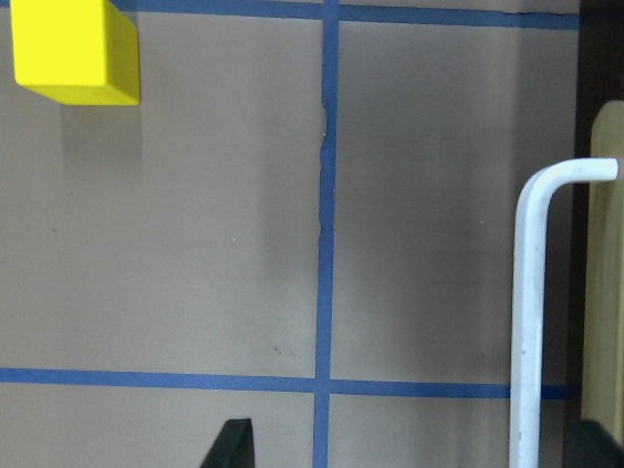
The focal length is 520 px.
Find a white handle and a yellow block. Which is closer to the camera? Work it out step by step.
White handle: pixel (581, 170), depth: about 17.6 cm
Yellow block: pixel (74, 47), depth: about 27.1 cm
Depths: 17.6 < 27.1
Answer: white handle
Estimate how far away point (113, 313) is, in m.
0.340
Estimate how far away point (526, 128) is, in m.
0.333
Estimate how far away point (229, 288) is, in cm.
34.0
